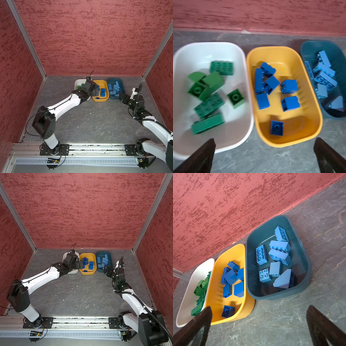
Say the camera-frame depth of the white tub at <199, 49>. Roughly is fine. 28 cm or so.
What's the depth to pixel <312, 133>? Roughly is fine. 23 cm or so.
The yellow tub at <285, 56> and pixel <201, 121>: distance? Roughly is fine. Roughly 29 cm in a straight line.
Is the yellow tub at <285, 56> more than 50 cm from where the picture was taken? no
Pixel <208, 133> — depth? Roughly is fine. Somewhere near 25 cm.
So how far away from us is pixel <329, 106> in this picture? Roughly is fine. I'd say 29 cm.
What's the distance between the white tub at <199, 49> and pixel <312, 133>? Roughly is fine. The distance is about 35 cm.
